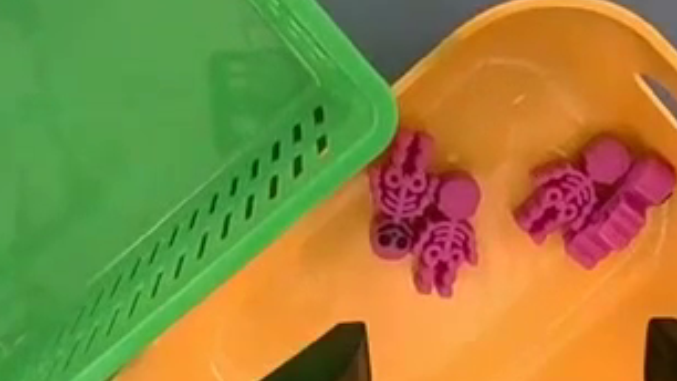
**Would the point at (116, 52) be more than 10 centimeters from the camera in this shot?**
yes

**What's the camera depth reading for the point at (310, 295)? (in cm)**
20.8

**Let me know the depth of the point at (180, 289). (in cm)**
15.2

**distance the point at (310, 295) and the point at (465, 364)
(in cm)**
5.0

